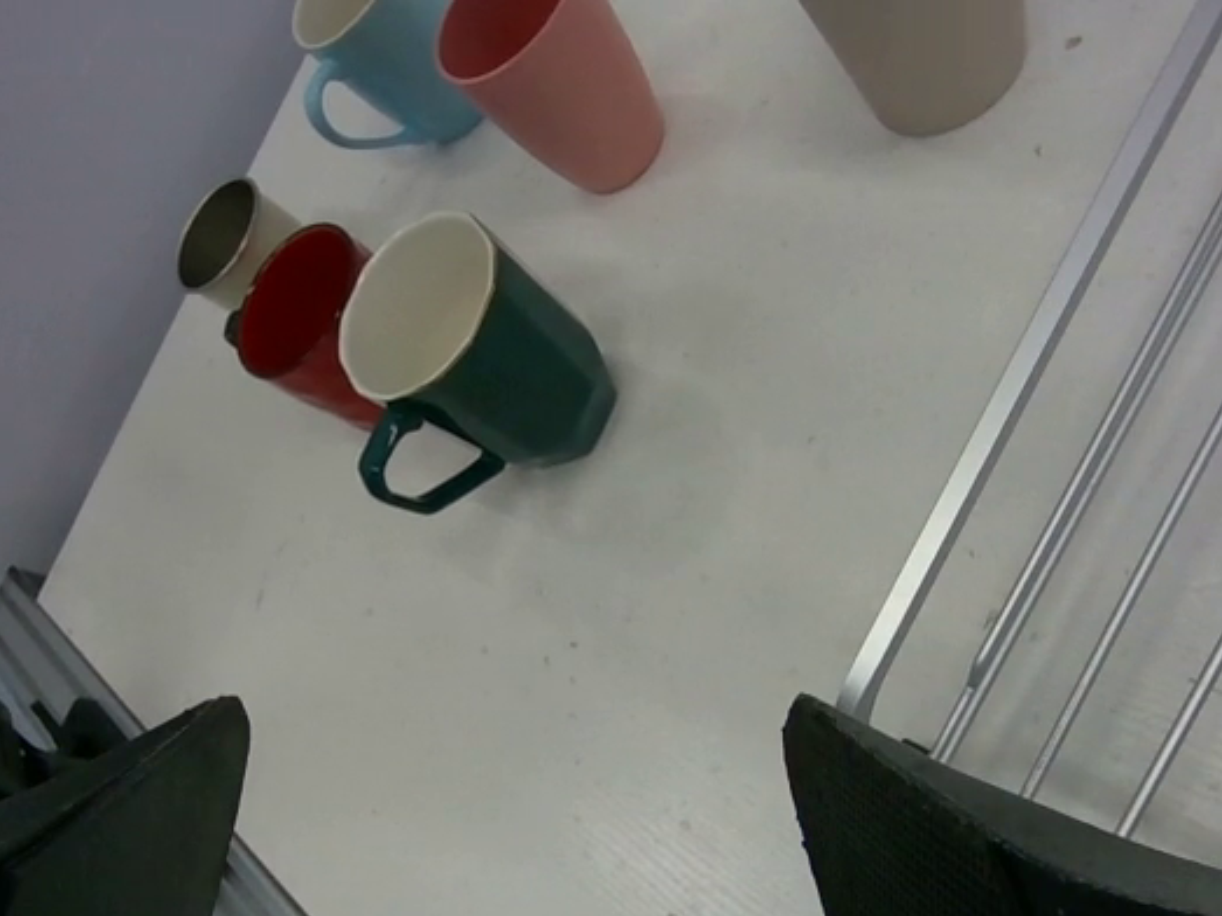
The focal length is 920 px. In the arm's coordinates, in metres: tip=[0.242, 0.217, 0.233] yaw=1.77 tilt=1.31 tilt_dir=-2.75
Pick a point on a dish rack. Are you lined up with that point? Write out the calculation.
Dish rack: at (1057, 629)
Spot straight below the gripper: (897, 814)
Offset right in the picture ≈ 0.060 m
Offset up in the picture ≈ 0.056 m
Picture right, in the arm's axes = (cos(yaw), sin(yaw)) = (cos(1.77), sin(1.77)) = (-0.198, 0.980)
Picture up, in the arm's axes = (-sin(yaw), cos(yaw)) = (-0.980, -0.198)
Move = offset right × picture right + offset up × picture up = 0.060 × (-0.198, 0.980) + 0.056 × (-0.980, -0.198) = (-0.067, 0.048) m
Target = tip + move = (0.242, 0.217) + (-0.067, 0.048) = (0.175, 0.265) m
Distance to move = √((-0.067)² + 0.048²) = 0.082 m
Lined up (within 0.02 m)? 0.082 ≥ 0.02, so no
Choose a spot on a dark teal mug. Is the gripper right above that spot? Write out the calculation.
Dark teal mug: at (517, 356)
Spot straight below the gripper: (897, 814)
Offset right in the picture ≈ -0.097 m
Offset up in the picture ≈ 0.177 m
Picture right, in the arm's axes = (cos(yaw), sin(yaw)) = (cos(1.77), sin(1.77)) = (-0.198, 0.980)
Picture up, in the arm's axes = (-sin(yaw), cos(yaw)) = (-0.980, -0.198)
Move = offset right × picture right + offset up × picture up = -0.097 × (-0.198, 0.980) + 0.177 × (-0.980, -0.198) = (-0.154, -0.130) m
Target = tip + move = (0.242, 0.217) + (-0.154, -0.130) = (0.088, 0.087) m
Distance to move = √((-0.154)² + (-0.130)²) = 0.202 m
Lined up (within 0.02 m)? 0.202 ≥ 0.02, so no
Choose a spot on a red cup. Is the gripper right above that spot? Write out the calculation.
Red cup: at (304, 281)
Spot straight below the gripper: (897, 814)
Offset right in the picture ≈ -0.247 m
Offset up in the picture ≈ 0.291 m
Picture right, in the arm's axes = (cos(yaw), sin(yaw)) = (cos(1.77), sin(1.77)) = (-0.198, 0.980)
Picture up, in the arm's axes = (-sin(yaw), cos(yaw)) = (-0.980, -0.198)
Move = offset right × picture right + offset up × picture up = -0.247 × (-0.198, 0.980) + 0.291 × (-0.980, -0.198) = (-0.236, -0.300) m
Target = tip + move = (0.242, 0.217) + (-0.236, -0.300) = (0.006, -0.083) m
Distance to move = √((-0.236)² + (-0.300)²) = 0.382 m
Lined up (within 0.02 m)? 0.382 ≥ 0.02, so no
